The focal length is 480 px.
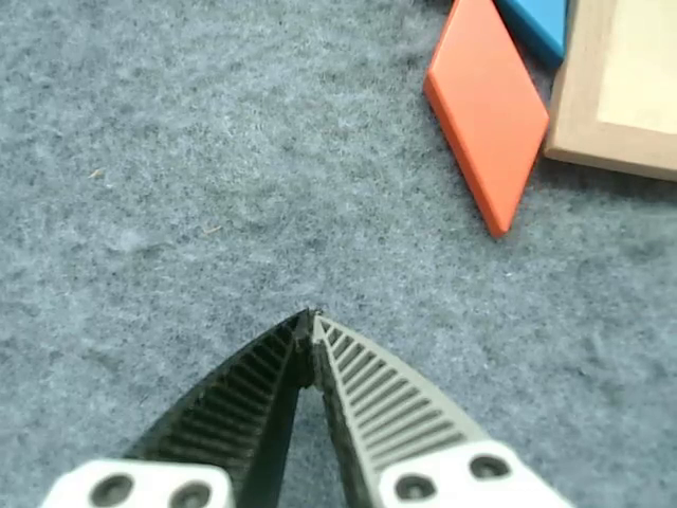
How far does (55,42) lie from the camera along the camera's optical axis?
0.149 m

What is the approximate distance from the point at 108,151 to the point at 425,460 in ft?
0.407

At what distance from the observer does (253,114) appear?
0.460 feet

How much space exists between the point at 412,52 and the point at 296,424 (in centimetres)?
11.1

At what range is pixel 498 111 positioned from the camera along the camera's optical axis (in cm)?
12.7

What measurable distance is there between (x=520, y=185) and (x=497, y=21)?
0.045 metres

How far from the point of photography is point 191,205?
139 millimetres

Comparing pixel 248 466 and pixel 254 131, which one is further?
pixel 254 131

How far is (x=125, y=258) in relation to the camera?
14.0cm

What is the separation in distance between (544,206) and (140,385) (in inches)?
4.89

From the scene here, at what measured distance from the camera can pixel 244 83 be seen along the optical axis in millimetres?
141

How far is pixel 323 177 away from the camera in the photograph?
13.7cm

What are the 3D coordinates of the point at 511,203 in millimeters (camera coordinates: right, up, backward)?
(45, 13, -125)

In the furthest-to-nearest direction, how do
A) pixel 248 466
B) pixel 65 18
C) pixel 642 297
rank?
1. pixel 65 18
2. pixel 642 297
3. pixel 248 466

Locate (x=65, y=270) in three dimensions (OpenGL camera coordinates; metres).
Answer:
(-0.080, -0.004, -0.142)

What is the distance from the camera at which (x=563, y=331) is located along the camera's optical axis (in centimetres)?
12.9

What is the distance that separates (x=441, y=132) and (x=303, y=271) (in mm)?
56

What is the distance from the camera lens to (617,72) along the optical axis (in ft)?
0.413

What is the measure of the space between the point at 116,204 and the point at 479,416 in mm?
118

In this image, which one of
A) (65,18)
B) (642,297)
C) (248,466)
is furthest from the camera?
(65,18)

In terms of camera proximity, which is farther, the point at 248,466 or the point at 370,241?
the point at 370,241

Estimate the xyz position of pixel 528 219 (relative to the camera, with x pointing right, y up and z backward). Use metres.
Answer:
(0.053, 0.010, -0.133)
